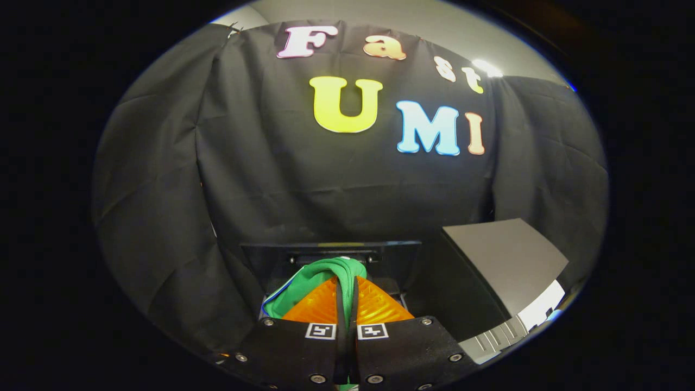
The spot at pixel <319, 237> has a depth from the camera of 0.832 m.
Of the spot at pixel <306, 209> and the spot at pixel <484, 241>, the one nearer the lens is the spot at pixel <484, 241>.
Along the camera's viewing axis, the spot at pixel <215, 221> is 0.580 m out.
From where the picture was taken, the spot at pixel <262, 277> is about 0.334 m away.
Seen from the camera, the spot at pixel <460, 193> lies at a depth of 0.915 m.
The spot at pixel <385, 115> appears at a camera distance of 0.705 m.
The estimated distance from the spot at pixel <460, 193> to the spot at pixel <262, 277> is 1.064 m.
